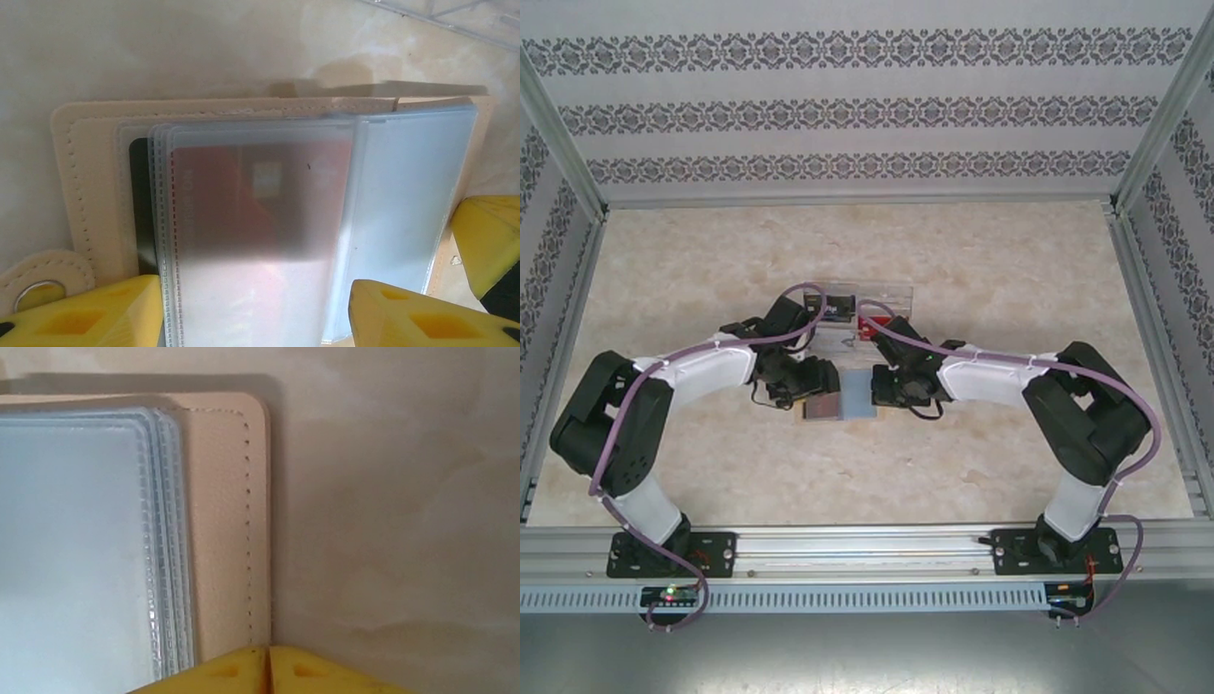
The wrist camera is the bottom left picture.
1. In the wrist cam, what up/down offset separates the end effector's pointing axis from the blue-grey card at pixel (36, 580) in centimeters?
1.2 up
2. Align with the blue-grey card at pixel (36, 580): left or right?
left
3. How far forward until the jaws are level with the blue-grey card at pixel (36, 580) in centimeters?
1.3
